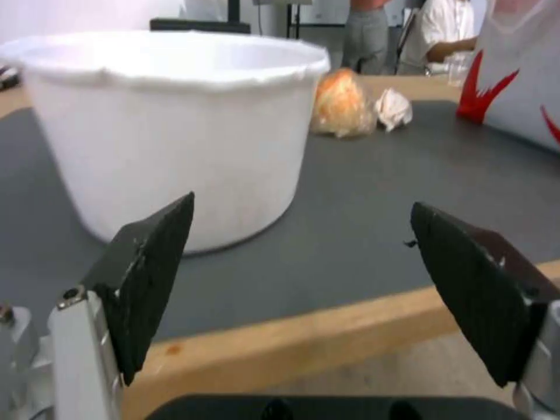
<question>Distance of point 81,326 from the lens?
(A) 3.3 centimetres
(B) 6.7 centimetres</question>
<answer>B</answer>
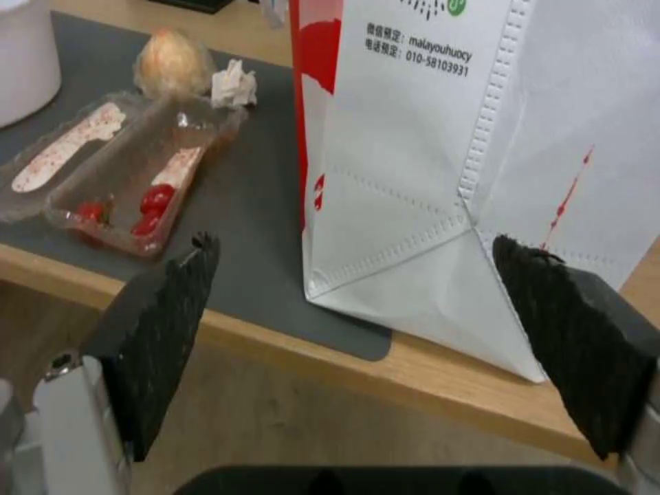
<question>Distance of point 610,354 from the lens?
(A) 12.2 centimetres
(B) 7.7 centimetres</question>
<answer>B</answer>
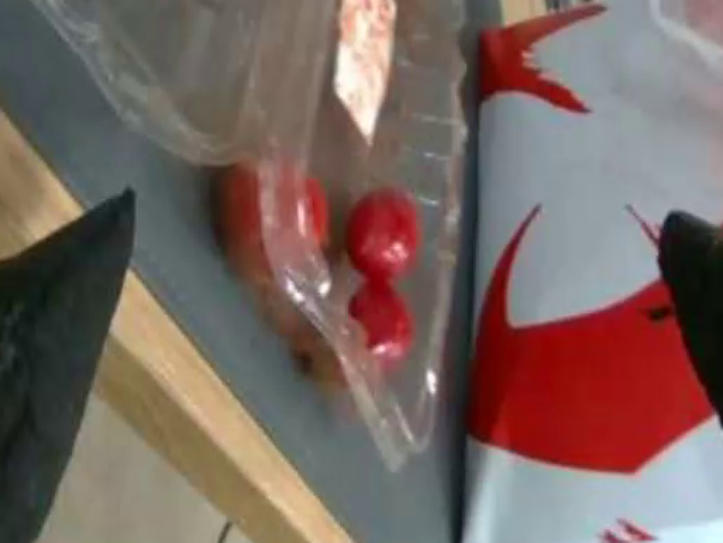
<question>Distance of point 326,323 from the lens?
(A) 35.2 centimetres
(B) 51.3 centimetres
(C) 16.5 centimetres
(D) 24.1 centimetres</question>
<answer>C</answer>
